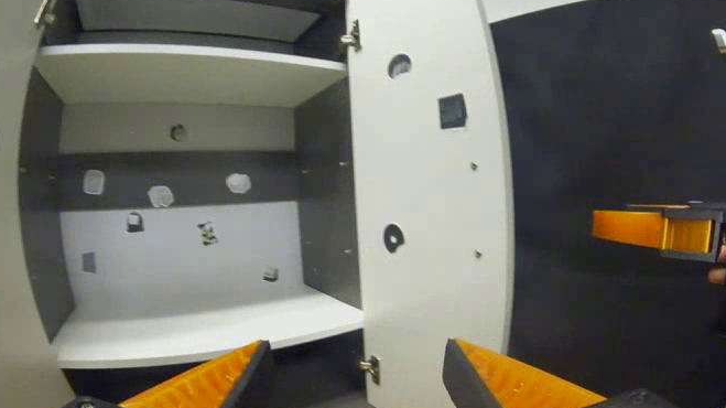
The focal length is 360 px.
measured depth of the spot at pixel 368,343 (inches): 20
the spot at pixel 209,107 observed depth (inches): 25
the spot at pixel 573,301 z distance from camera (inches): 41
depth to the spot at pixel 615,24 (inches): 34
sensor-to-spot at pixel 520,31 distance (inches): 43
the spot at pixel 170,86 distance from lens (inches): 20
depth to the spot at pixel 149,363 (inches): 13
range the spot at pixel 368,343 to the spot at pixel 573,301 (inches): 36
